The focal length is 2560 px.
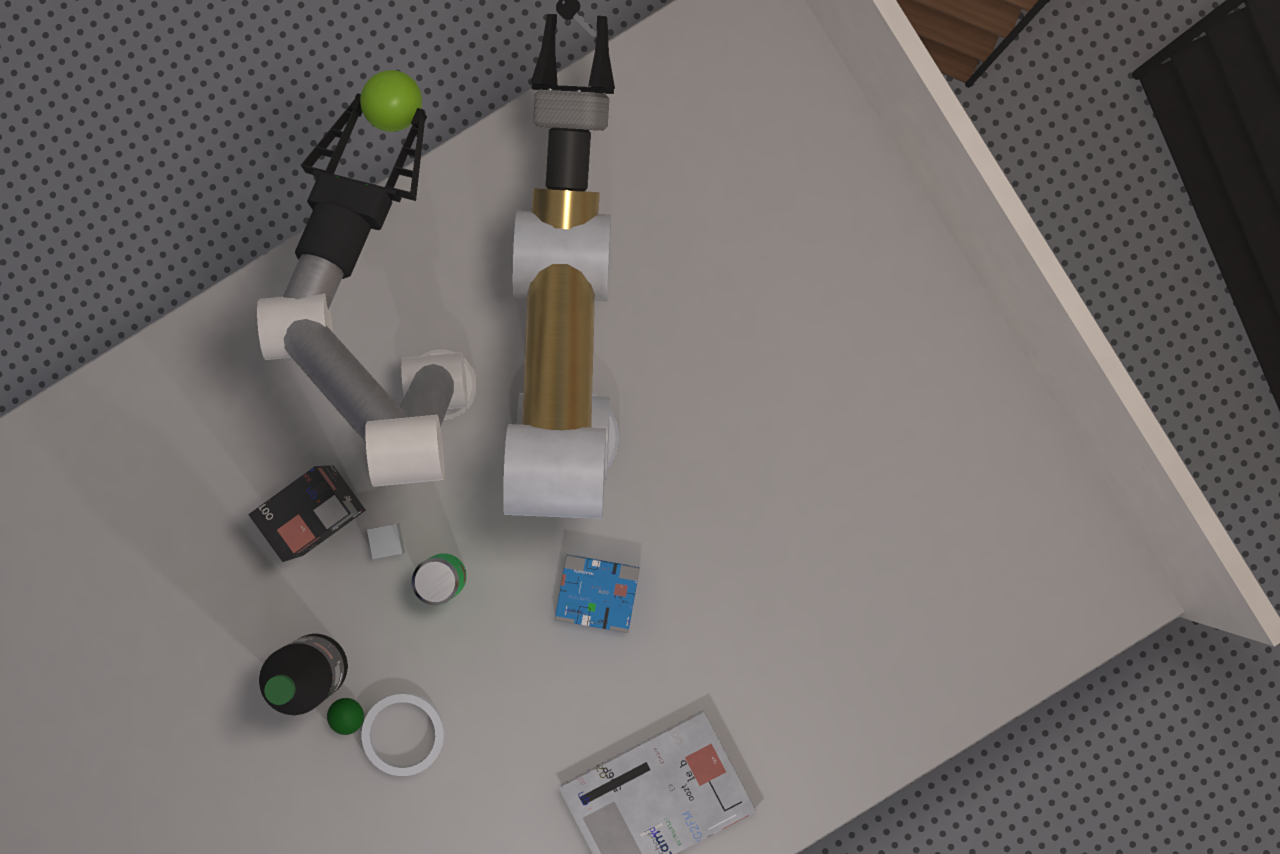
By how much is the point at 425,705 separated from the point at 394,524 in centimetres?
21.3

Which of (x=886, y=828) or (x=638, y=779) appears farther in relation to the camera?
(x=886, y=828)

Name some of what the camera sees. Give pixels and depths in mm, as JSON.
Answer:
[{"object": "key", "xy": [572, 12], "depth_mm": 2706}, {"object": "bottle", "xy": [303, 674], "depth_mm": 2756}]

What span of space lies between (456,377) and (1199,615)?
2.896ft

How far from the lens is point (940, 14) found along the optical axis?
11.293ft

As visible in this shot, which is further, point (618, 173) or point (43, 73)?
point (43, 73)

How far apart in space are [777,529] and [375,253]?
56.9 centimetres

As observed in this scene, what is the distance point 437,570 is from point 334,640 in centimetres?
20.3

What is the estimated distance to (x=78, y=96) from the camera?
3.65 meters

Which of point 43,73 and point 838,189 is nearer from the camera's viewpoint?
point 838,189

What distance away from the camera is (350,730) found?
9.677 feet

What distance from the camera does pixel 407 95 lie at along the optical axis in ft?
8.64

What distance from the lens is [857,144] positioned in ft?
9.81

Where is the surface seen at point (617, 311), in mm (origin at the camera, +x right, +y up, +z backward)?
(-26, 135, -2988)

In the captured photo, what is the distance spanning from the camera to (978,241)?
111.75 inches

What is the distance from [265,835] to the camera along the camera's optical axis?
9.787 feet

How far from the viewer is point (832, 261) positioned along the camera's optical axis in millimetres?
2989

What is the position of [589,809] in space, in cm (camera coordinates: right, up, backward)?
(-5.8, -44.1, -295.5)
